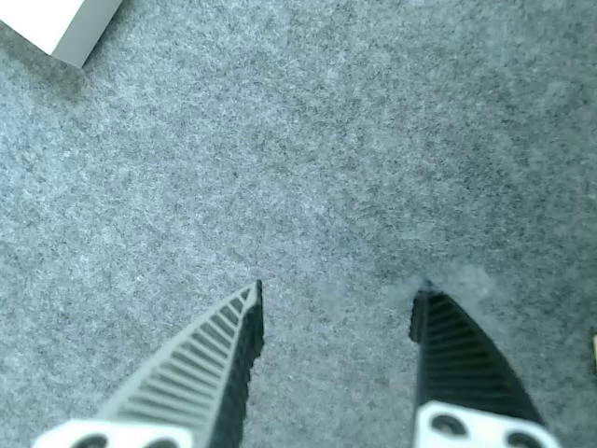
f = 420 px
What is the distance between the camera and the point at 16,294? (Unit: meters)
0.203 m
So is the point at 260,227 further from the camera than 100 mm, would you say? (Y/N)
Y
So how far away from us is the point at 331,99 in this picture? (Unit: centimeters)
18.2 cm
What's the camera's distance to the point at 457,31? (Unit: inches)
6.9 in
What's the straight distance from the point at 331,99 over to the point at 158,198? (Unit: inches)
3.5 in
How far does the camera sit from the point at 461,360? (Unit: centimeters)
9.4 cm
